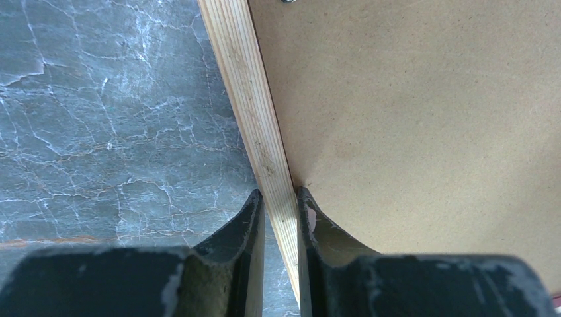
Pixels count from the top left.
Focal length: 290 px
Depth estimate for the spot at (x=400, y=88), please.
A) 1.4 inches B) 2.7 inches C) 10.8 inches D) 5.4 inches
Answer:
D) 5.4 inches
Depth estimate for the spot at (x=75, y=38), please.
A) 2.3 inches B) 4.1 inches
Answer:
B) 4.1 inches
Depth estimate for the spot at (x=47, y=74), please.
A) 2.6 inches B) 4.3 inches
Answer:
B) 4.3 inches
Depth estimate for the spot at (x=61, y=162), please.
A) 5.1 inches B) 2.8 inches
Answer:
A) 5.1 inches
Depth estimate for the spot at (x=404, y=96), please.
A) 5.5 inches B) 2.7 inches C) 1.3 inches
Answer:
A) 5.5 inches
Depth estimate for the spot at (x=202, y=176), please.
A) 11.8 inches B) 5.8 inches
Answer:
B) 5.8 inches
